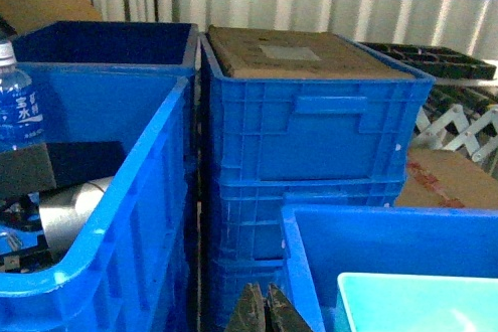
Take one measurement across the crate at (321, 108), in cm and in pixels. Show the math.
Physical size ≈ 31.8 cm
Endpoints: (209, 108), (420, 108)
Size in pixels = 420 - 209 = 211 px
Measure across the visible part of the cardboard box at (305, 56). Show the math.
Physical size ≈ 28.7 cm
Endpoints: (215, 51), (380, 61)
Size in pixels = sqrt((380 - 215)^2 + (61 - 51)^2) = 165 px
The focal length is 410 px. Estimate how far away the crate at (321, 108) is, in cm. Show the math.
Distance = focal length * physical size / size in pixels = 410 * 31.8 / 211 = 61.8 cm
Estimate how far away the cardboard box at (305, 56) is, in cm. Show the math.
Distance = focal length * physical size / size in pixels = 410 * 28.7 / 165 = 71.3 cm
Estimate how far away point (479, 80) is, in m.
1.164
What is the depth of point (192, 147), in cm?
65.6
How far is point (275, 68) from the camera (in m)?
0.635
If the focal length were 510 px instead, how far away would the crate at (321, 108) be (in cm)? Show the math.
Distance = focal length * physical size / size in pixels = 510 * 31.8 / 211 = 76.9 cm
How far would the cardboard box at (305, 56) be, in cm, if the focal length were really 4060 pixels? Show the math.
Distance = focal length * physical size / size in pixels = 4060 * 28.7 / 165 = 706.2 cm
